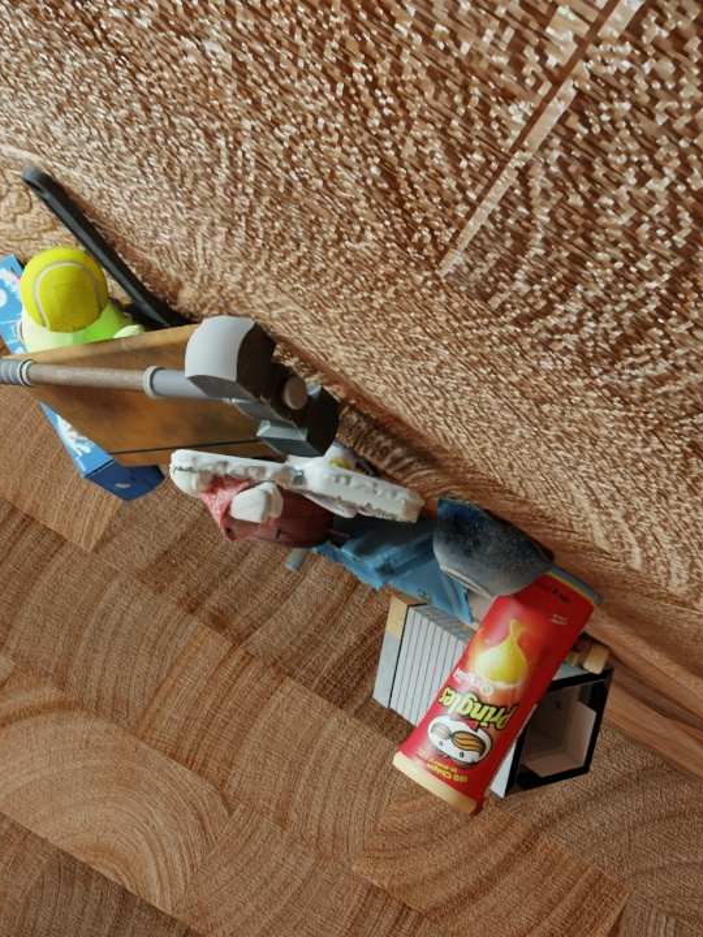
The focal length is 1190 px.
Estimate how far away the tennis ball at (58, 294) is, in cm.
90.7
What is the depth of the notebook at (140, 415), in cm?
97.1
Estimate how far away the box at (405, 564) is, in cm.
125.4
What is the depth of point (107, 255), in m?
0.84
